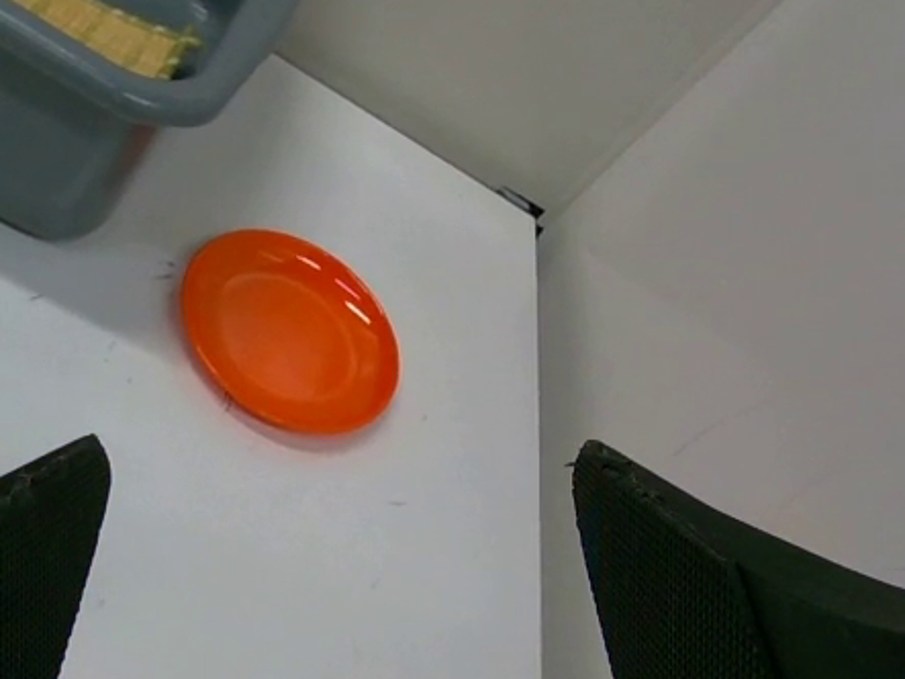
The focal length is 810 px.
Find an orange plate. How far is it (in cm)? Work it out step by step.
Position in the image: (284, 326)
Edge pixels: (204, 247), (374, 418)
Apparent size = sqrt((374 - 204)**2 + (418 - 247)**2) = 241 px
Actual size ~ 15.1 cm
Depth = focal length * actual size / apparent size = 810 * 15.1 / 241 = 50.8 cm
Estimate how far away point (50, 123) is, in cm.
38.0
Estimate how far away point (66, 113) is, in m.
0.373
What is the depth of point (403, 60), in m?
0.711
